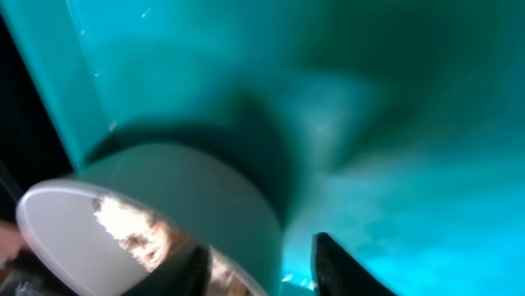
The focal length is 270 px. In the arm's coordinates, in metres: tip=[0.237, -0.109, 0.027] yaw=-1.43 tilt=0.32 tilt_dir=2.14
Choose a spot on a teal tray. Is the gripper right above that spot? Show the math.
Teal tray: pixel (350, 97)
Going straight down, the gripper lands at: (260, 243)
Error right in the picture ≈ 0.022 m
Error up in the picture ≈ 0.045 m
Picture right, in the arm's axes = (cos(yaw), sin(yaw)) = (cos(-1.43), sin(-1.43)) = (0.140, -0.990)
Picture up, in the arm's axes = (-sin(yaw), cos(yaw)) = (0.990, 0.140)
Move = error right × picture right + error up × picture up = 0.022 × (0.140, -0.990) + 0.045 × (0.990, 0.140) = (0.048, -0.015) m
Goal = tip + move = (0.237, -0.109) + (0.048, -0.015) = (0.285, -0.124) m
Distance to move = √(0.048² + (-0.015)²) = 0.050 m
Lined up (within 0.02 m)? 0.050 ≥ 0.02, so no
